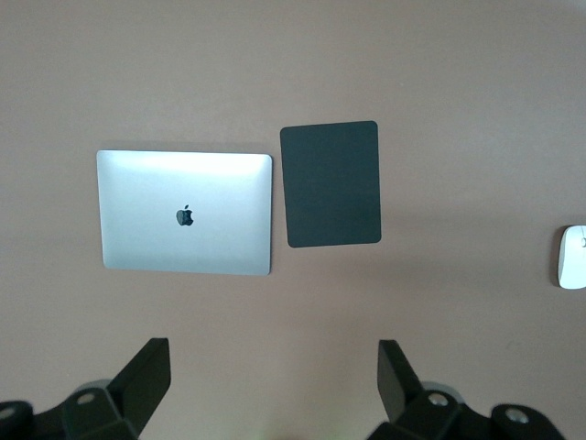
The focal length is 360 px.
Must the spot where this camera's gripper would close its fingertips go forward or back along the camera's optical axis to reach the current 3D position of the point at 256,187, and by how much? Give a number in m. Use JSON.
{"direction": "forward", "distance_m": 0.445}

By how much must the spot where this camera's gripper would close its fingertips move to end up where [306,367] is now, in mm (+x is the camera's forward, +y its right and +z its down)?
(510, 30, 210)

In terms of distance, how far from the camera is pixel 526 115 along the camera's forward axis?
58.8cm

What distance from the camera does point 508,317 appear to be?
64.6cm

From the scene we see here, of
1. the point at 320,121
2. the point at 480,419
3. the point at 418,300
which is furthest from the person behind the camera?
the point at 418,300

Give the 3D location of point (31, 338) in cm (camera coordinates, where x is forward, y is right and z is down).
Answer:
(68.3, -51.3, 22.3)

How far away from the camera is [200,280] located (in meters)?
0.653

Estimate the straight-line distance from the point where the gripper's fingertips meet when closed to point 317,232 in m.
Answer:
0.470

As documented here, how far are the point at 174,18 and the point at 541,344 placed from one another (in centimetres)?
86.7

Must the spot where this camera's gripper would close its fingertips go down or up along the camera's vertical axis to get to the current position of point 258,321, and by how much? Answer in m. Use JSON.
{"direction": "down", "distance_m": 0.119}

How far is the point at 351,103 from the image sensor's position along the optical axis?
59.3 cm

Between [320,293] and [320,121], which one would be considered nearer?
[320,121]

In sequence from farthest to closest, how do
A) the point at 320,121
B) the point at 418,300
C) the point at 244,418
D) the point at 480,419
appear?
the point at 244,418 → the point at 418,300 → the point at 320,121 → the point at 480,419

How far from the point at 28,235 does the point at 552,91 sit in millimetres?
950

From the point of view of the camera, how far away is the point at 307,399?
68.5 cm

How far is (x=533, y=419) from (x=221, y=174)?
565 millimetres

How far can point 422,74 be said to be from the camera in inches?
22.94

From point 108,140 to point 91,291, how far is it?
0.283 m

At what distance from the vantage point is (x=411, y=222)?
0.622 m

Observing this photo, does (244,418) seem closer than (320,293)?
No

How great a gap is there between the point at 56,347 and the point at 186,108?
52.6cm

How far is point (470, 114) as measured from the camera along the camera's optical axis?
0.590 meters

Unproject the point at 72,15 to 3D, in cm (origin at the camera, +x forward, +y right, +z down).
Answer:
(58.6, -37.1, -34.7)

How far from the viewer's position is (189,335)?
0.671 m

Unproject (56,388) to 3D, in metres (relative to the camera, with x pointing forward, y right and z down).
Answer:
(0.699, -0.476, 0.326)

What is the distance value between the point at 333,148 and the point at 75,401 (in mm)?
537

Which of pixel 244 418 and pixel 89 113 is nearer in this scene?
pixel 89 113
